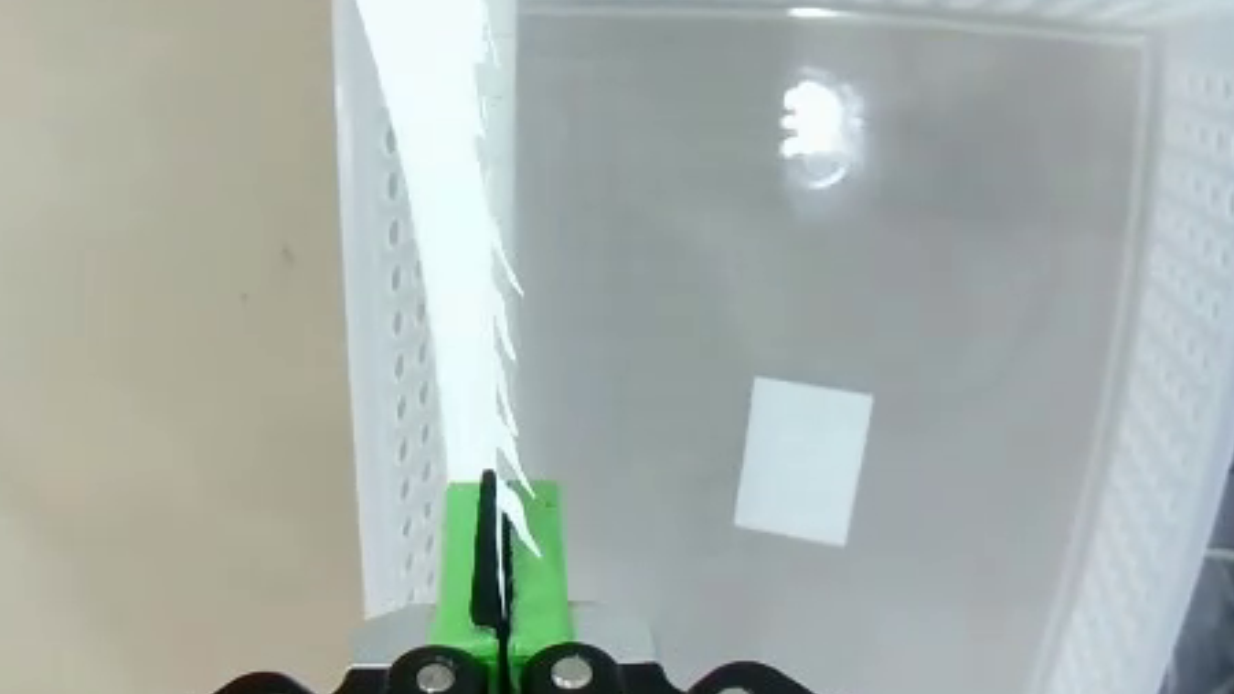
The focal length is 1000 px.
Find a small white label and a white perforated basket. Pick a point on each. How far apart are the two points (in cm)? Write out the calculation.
Small white label: at (807, 429), depth: about 28.3 cm
White perforated basket: at (1210, 37), depth: about 18.6 cm
Difference in the image plane: about 12.4 cm
Depth difference = 28.3 - 18.6 = 9.7 cm
Distance = sqrt(difference in the image plane^2 + depth difference^2) = sqrt(12.4^2 + 9.7^2) = 15.7 cm
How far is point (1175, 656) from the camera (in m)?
1.033
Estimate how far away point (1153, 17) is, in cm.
20.1
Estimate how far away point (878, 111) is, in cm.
25.6
